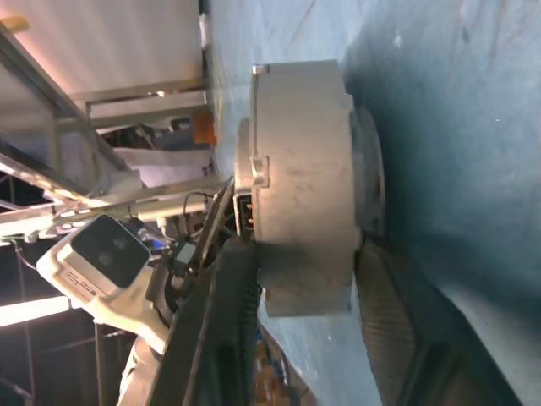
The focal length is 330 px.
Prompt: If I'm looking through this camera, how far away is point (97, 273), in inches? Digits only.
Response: 7.7

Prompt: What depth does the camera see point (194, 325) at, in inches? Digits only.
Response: 2.5

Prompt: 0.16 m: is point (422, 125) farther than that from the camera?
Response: no

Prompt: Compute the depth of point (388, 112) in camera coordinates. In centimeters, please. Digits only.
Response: 10.4

